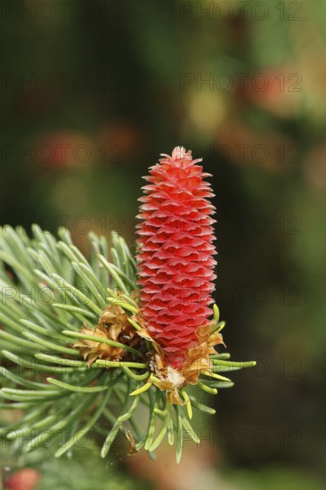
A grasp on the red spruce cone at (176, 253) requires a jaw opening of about 0.6 inches.
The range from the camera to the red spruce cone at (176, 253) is 7.4 inches.
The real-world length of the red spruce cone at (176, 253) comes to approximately 1.7 inches.
